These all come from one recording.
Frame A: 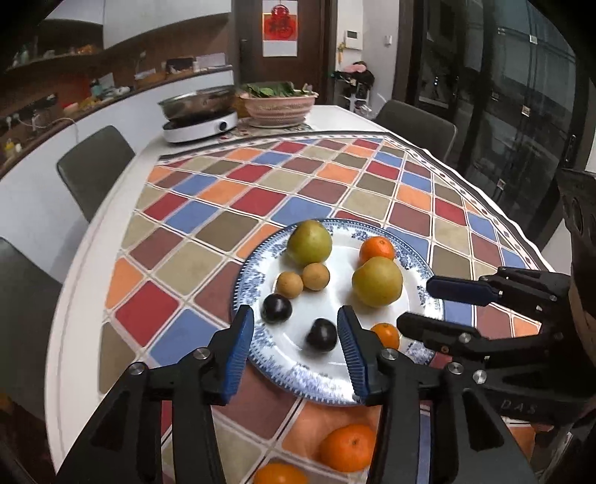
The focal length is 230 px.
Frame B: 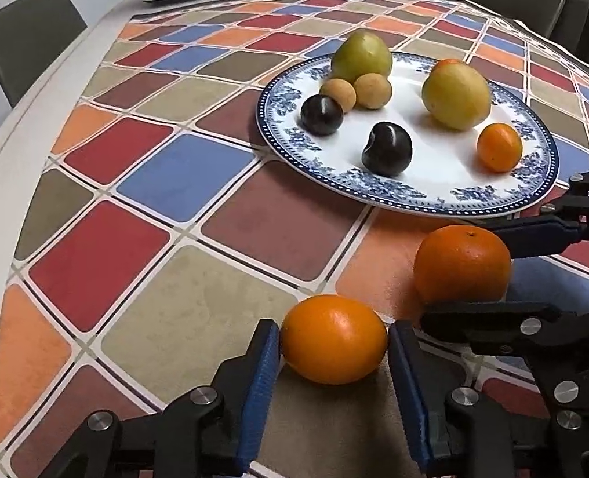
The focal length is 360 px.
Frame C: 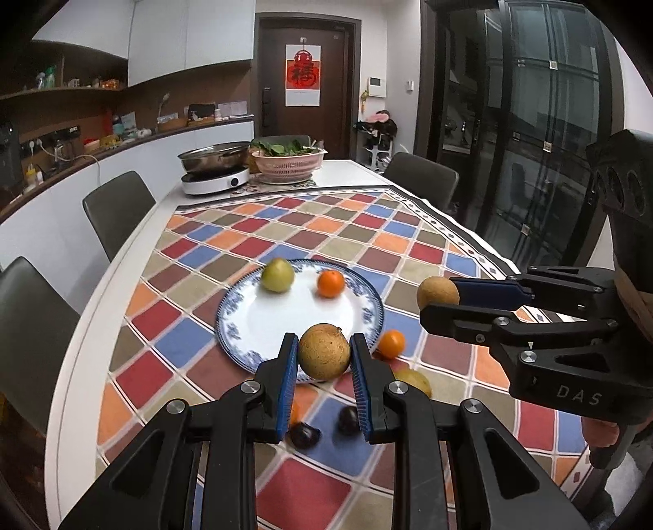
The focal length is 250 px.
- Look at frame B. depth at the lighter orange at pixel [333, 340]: 109 mm
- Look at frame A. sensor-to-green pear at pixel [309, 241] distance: 227 mm
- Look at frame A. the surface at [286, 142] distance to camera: 543 mm
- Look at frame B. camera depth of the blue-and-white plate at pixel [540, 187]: 176 mm
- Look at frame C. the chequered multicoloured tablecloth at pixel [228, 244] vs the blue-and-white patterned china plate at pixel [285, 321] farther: the chequered multicoloured tablecloth
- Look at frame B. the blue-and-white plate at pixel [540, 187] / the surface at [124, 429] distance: 229 mm
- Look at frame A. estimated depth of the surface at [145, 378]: 61 mm
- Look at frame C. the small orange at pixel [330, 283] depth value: 344 mm
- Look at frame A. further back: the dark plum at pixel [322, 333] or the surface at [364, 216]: the surface at [364, 216]
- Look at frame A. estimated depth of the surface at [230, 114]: 587 mm
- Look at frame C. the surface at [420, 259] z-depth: 454 mm
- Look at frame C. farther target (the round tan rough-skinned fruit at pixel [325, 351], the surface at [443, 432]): the round tan rough-skinned fruit at pixel [325, 351]
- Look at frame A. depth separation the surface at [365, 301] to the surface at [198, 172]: 230 mm
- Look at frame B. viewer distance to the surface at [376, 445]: 110 mm
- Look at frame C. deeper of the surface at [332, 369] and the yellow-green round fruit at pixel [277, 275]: the yellow-green round fruit at pixel [277, 275]
